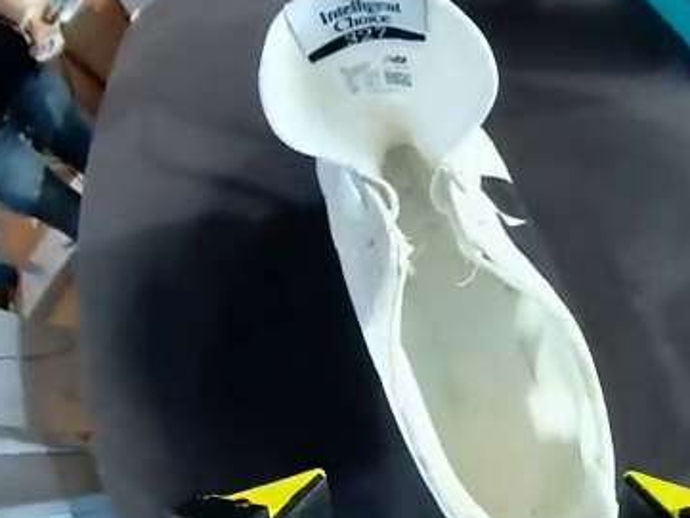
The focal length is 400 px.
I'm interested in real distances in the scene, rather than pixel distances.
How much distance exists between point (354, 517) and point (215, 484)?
10.3 centimetres

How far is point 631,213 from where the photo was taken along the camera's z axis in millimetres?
215

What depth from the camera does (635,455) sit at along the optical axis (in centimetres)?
16.6

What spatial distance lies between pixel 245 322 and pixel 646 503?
0.25m

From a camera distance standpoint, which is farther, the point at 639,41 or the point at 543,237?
the point at 639,41

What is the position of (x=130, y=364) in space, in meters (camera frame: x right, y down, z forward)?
(-0.182, 0.072, 0.291)

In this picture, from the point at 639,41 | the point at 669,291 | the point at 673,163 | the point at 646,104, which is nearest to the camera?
the point at 669,291

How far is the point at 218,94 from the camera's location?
1.195ft

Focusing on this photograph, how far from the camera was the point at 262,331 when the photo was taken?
0.26 meters

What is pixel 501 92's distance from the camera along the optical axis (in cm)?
27.5

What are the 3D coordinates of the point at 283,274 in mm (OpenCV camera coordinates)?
(-41, 9, 270)

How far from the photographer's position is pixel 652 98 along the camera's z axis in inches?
9.47

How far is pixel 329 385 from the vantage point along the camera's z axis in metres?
0.24

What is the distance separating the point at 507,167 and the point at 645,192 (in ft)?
0.33

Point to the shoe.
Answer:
(476, 360)

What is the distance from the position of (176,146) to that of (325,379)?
26.6cm

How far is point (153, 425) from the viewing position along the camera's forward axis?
268 millimetres

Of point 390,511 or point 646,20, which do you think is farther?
point 646,20
